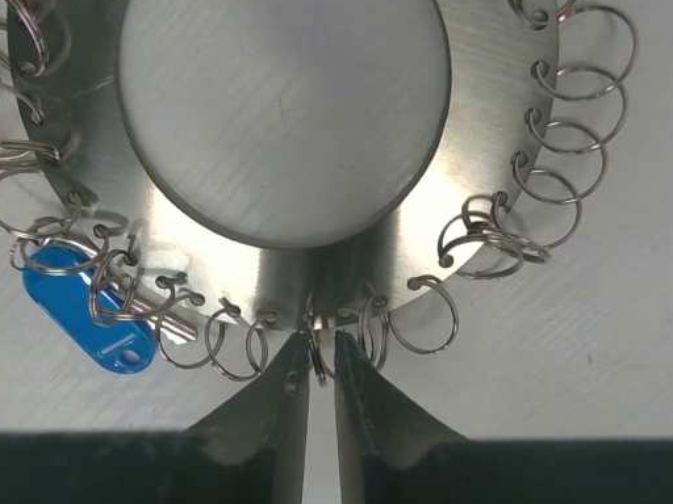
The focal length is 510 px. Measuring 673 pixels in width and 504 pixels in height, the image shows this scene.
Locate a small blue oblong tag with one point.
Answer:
(84, 316)

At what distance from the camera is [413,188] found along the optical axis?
0.473 ft

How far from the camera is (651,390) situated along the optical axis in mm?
169

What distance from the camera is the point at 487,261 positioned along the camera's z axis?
15.3 cm

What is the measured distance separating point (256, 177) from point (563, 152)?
0.275 feet

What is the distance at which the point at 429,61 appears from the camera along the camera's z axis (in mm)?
134

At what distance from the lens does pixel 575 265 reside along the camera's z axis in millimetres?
153

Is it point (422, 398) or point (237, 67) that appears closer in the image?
point (237, 67)

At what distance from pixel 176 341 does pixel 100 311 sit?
25 millimetres

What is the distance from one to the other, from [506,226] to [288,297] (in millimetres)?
67

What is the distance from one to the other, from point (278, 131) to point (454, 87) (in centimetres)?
4.7

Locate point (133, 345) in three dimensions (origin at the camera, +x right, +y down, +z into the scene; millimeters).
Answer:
(-64, 30, 159)

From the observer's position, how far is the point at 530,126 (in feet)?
0.46

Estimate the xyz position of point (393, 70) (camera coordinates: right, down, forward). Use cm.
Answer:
(1.5, -4.6, 13.4)

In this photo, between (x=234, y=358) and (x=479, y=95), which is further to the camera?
(x=234, y=358)

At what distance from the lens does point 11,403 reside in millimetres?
169

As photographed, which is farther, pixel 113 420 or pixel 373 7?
pixel 113 420

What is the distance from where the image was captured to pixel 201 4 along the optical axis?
0.13m
